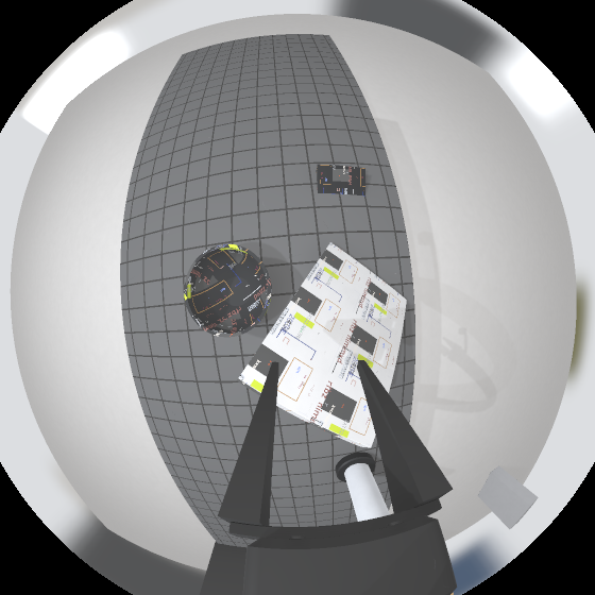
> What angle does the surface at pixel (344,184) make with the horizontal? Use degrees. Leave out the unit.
23
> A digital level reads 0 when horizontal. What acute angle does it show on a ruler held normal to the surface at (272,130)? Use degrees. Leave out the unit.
90
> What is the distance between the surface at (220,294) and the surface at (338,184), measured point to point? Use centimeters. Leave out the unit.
29.0
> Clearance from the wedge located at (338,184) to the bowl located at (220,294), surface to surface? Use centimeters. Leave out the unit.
17.0
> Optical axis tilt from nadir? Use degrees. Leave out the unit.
1
